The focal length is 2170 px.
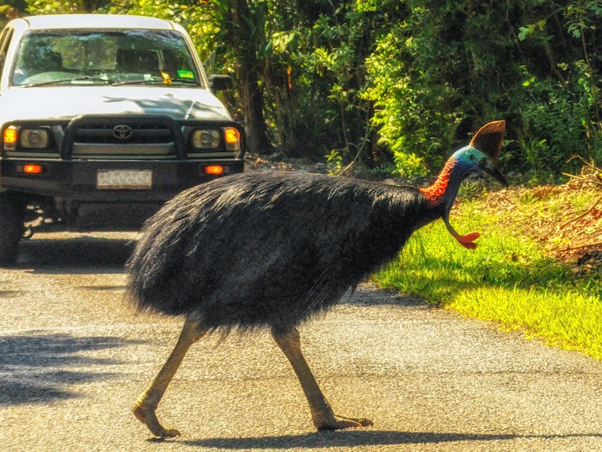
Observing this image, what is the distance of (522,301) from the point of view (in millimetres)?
13931

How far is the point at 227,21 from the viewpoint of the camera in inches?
1191

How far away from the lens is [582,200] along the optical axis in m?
19.3

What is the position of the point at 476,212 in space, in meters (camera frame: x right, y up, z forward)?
(1.70, 0.13, 21.05)

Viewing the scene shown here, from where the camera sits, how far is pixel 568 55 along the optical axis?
2353cm

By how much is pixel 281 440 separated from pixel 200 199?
108 centimetres

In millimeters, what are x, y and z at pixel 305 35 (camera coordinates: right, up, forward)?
(59, 2392, 27313)

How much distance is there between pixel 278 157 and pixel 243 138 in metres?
13.5

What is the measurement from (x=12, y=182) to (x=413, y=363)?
648 centimetres

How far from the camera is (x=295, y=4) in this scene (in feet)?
92.3

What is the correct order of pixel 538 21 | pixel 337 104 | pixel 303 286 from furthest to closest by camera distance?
pixel 337 104, pixel 538 21, pixel 303 286

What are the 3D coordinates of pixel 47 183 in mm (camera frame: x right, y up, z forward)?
(-1989, 331, 17029)

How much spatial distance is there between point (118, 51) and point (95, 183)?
9.59 feet

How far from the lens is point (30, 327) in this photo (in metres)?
13.2

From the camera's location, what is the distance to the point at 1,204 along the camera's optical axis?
57.6 ft

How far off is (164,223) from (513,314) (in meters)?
4.74

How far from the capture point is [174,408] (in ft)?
32.1

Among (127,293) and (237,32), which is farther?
(237,32)

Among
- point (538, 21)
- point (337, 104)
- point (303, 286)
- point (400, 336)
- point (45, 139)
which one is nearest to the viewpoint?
point (303, 286)

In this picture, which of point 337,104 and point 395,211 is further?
point 337,104

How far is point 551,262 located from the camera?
16.5 meters

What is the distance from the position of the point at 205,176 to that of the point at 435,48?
5.87m

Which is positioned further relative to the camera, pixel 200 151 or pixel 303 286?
pixel 200 151
